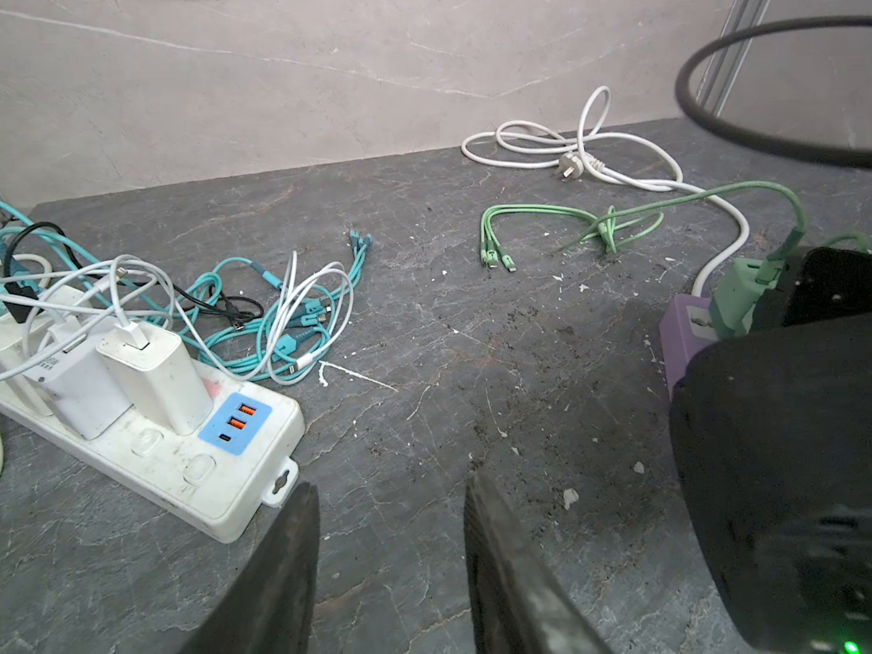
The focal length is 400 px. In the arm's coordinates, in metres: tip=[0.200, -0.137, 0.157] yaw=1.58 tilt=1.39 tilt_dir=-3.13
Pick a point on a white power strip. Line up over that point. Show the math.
White power strip: at (208, 484)
Spot straight below the gripper: below the image
Gap right in the image ≈ -0.101 m
Gap up in the image ≈ 0.070 m
Image right, in the arm's axes = (cos(yaw), sin(yaw)) = (cos(1.58), sin(1.58)) = (-0.009, 1.000)
Image up, in the arm's axes = (-sin(yaw), cos(yaw)) = (-1.000, -0.009)
Move = gap right × image right + gap up × image up = -0.101 × (-0.009, 1.000) + 0.070 × (-1.000, -0.009) = (-0.069, -0.102) m
Goal = tip + move = (0.200, -0.137) + (-0.069, -0.102) = (0.131, -0.239) m
Length of the move = √((-0.069)² + (-0.102)²) = 0.123 m
Lined up to begin with (within 0.02 m)? 0.123 ≥ 0.02, so no
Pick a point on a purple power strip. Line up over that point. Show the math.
Purple power strip: at (682, 343)
Spot straight below the gripper: below the image
Gap right in the image ≈ 0.213 m
Gap up in the image ≈ 0.158 m
Image right, in the arm's axes = (cos(yaw), sin(yaw)) = (cos(1.58), sin(1.58)) = (-0.009, 1.000)
Image up, in the arm's axes = (-sin(yaw), cos(yaw)) = (-1.000, -0.009)
Move = gap right × image right + gap up × image up = 0.213 × (-0.009, 1.000) + 0.158 × (-1.000, -0.009) = (-0.160, 0.212) m
Goal = tip + move = (0.200, -0.137) + (-0.160, 0.212) = (0.040, 0.075) m
Length of the move = √((-0.160)² + 0.212²) = 0.266 m
Lined up to begin with (within 0.02 m)? 0.266 ≥ 0.02, so no
